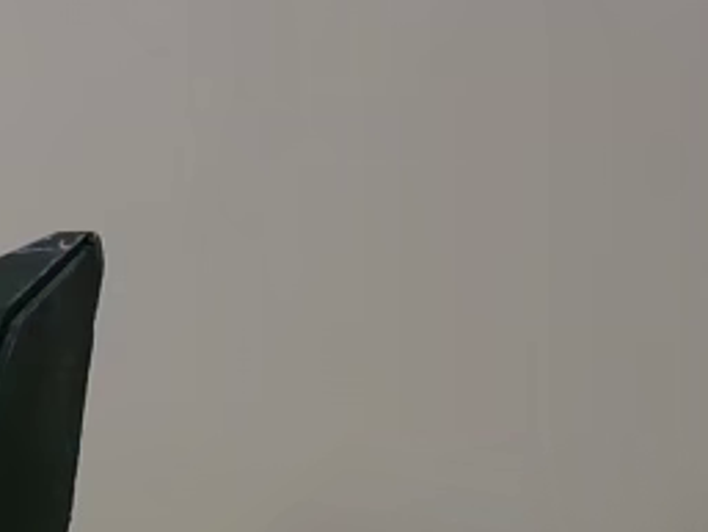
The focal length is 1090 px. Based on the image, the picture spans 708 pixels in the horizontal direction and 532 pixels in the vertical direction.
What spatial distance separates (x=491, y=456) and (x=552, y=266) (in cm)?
5.9

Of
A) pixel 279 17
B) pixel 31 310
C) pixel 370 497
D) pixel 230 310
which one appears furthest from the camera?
pixel 279 17

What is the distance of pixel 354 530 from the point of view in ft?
0.687

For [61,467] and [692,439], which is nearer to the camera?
[61,467]

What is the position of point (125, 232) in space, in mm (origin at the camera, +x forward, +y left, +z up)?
(269, 57, 8)

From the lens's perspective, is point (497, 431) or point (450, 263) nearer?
point (497, 431)

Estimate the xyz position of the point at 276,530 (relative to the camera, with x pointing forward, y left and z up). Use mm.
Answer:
(209, 15, -50)

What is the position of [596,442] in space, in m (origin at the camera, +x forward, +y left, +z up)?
(0.225, -0.049, -0.036)

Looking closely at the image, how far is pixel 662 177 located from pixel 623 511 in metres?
0.106

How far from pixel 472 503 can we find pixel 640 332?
0.201ft

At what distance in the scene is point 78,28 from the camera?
33.5cm

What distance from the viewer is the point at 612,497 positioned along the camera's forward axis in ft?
0.707

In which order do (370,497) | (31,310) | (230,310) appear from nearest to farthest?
(31,310), (370,497), (230,310)

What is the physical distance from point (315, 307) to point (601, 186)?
0.281ft

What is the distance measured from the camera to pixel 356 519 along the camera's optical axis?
21.1 centimetres

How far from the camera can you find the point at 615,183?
0.933ft

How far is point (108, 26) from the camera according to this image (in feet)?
1.104

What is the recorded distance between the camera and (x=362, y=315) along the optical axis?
249 mm

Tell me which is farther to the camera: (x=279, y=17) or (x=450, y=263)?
(x=279, y=17)

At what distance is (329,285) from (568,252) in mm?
59

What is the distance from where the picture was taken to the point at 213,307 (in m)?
0.251

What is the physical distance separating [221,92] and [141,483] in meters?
0.133

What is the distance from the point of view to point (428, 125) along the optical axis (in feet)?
0.989
